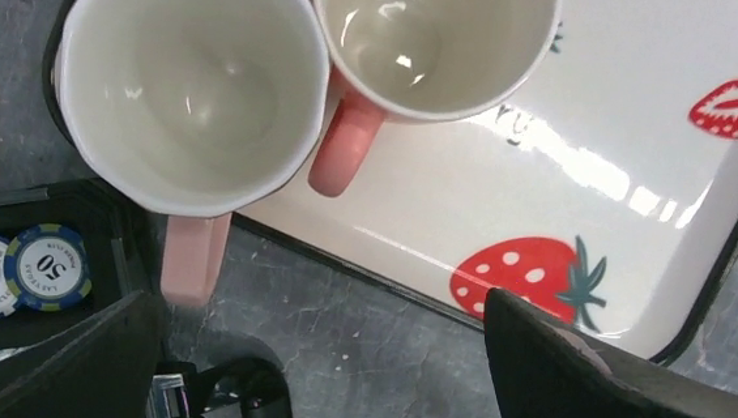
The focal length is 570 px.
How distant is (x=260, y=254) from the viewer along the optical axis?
0.292 metres

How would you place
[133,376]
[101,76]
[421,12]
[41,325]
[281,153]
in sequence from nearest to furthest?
[133,376] < [101,76] < [281,153] < [41,325] < [421,12]

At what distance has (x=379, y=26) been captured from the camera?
0.282 m

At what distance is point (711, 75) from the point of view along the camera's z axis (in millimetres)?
307

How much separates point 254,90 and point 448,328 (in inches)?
6.33

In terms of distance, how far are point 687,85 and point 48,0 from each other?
326 mm

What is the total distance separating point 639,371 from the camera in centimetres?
9.3

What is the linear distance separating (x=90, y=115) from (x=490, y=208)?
7.88 inches

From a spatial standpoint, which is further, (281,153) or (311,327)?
(311,327)

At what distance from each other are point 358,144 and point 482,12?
0.087 metres

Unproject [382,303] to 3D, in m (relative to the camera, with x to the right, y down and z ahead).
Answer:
(0.006, 0.051, 0.302)

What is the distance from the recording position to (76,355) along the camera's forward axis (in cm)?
9.4

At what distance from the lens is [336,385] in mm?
303

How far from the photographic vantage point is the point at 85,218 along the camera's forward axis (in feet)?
0.760

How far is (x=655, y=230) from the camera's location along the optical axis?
31.2 cm

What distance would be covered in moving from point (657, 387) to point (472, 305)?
0.217 meters

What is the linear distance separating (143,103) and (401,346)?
0.595 feet

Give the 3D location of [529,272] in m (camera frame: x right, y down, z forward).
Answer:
(0.085, 0.034, 0.306)

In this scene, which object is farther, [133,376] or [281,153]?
[281,153]

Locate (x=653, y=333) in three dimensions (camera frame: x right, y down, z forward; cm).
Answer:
(15.4, 6.8, 31.6)

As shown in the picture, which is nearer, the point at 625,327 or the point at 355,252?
the point at 355,252

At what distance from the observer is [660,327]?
1.036ft

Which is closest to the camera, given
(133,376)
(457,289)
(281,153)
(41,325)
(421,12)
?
(133,376)
